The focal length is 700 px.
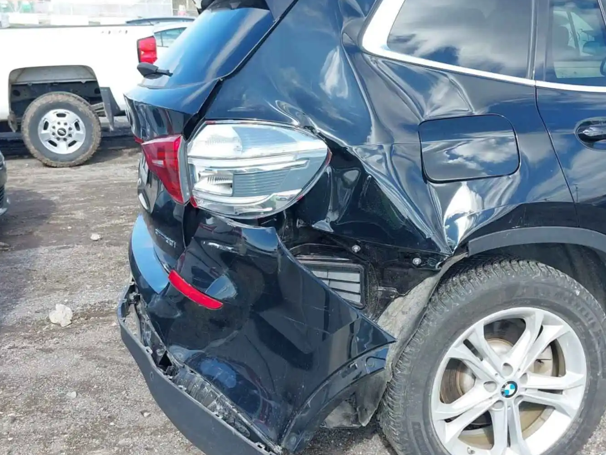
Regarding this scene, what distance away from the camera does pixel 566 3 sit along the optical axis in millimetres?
2453

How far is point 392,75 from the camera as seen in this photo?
88.8 inches

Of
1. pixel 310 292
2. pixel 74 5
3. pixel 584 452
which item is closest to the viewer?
pixel 310 292

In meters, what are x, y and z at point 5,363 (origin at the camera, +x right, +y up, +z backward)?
(-1.56, -0.71, -3.74)

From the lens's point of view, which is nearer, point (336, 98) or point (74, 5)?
point (336, 98)

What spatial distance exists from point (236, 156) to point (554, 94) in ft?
3.60

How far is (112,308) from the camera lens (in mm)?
4414

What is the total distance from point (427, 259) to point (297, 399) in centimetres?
60

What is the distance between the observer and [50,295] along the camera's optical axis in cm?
466

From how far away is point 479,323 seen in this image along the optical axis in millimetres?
2342

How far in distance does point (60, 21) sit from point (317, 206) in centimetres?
1593

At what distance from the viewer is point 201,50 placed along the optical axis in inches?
99.4

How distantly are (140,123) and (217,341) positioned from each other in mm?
853

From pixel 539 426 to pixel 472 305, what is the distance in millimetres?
669

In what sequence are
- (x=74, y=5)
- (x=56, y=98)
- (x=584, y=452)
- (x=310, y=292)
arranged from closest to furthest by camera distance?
(x=310, y=292) < (x=584, y=452) < (x=56, y=98) < (x=74, y=5)

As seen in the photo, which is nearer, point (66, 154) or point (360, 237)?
point (360, 237)

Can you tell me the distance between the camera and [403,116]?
2219 mm

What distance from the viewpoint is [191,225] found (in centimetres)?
234

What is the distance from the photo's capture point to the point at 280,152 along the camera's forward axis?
2161 millimetres

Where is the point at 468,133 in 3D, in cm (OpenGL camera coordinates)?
(53, 30, -224)

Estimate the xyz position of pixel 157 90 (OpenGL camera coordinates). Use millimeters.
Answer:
(-522, 491, -2561)

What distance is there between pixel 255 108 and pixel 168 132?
1.08 ft

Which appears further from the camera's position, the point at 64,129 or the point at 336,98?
the point at 64,129
